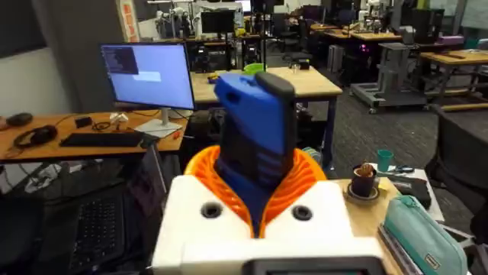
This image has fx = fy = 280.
### Need depth of the monitor from the camera.
A. 0.35 meters
B. 0.75 meters
C. 0.16 meters
D. 1.60 meters
D

### I'm curious how wide the monitor is.
A. 0.37 meters
B. 0.17 meters
A

### What distance is there between the keyboard @ (100, 140) and the teal pouch @ (423, 228)?
A. 0.95 meters
B. 2.66 meters
C. 1.59 meters
D. 0.57 meters
C

